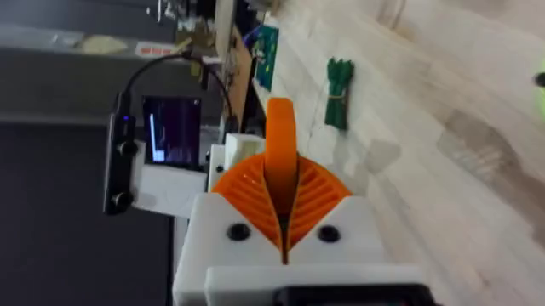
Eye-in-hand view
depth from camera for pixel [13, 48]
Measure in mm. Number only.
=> 2881
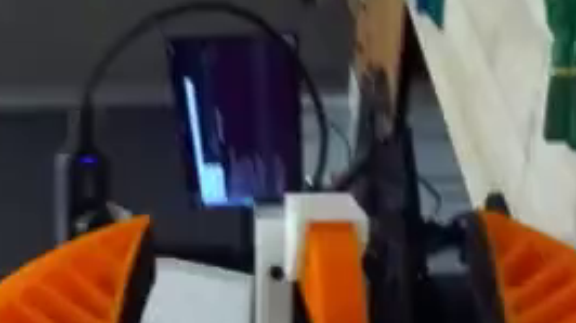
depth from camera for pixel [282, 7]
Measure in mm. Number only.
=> 3743
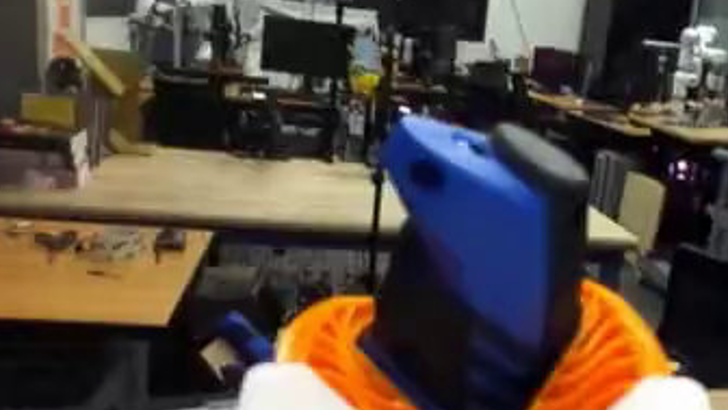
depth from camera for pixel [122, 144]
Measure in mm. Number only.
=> 3208
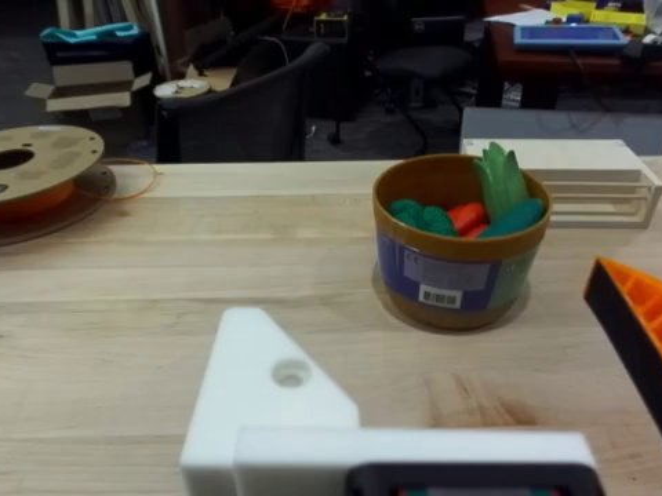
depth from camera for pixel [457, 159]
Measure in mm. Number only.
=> 446
